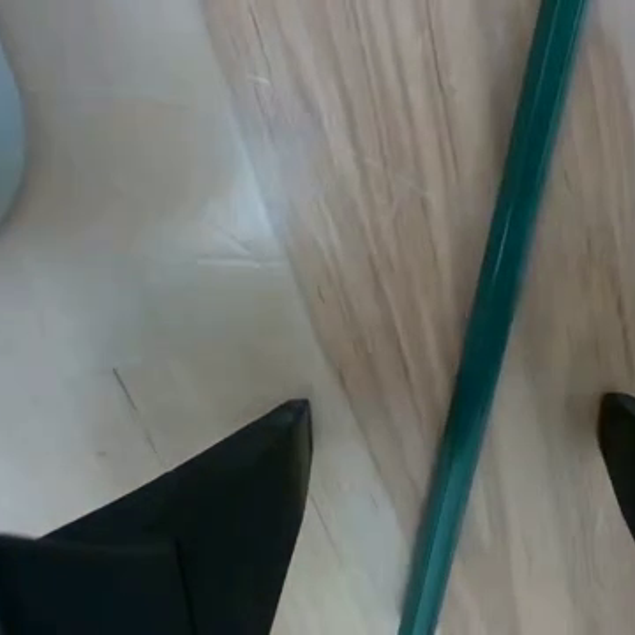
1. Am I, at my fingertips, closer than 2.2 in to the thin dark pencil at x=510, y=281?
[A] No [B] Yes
[B] Yes
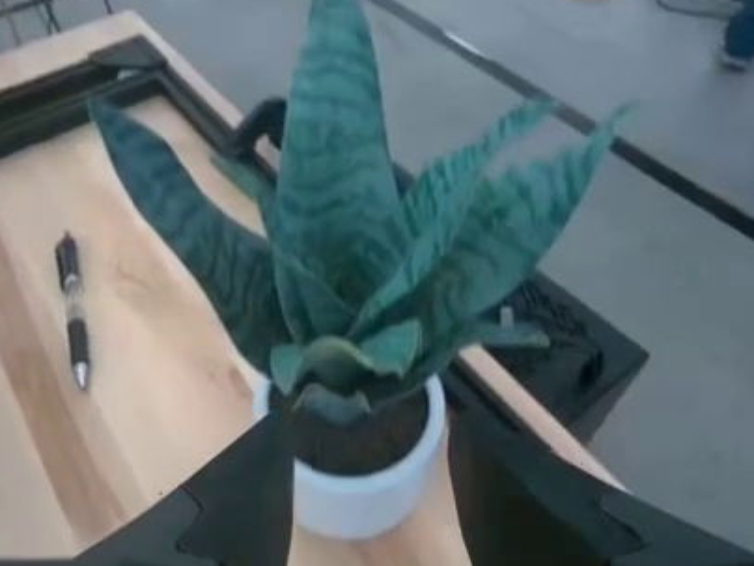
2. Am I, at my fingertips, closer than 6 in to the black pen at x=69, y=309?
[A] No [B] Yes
[A] No
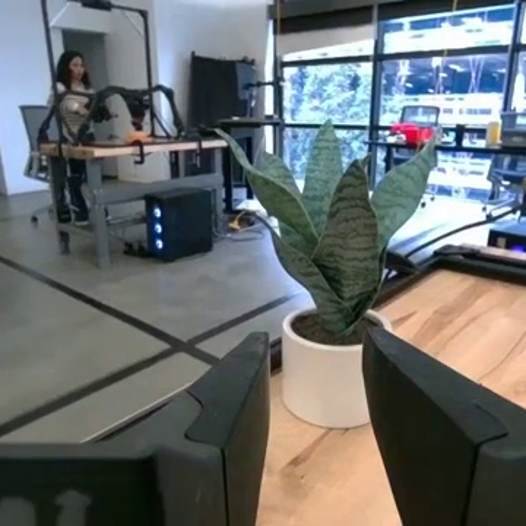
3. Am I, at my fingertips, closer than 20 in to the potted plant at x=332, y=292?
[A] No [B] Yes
[B] Yes
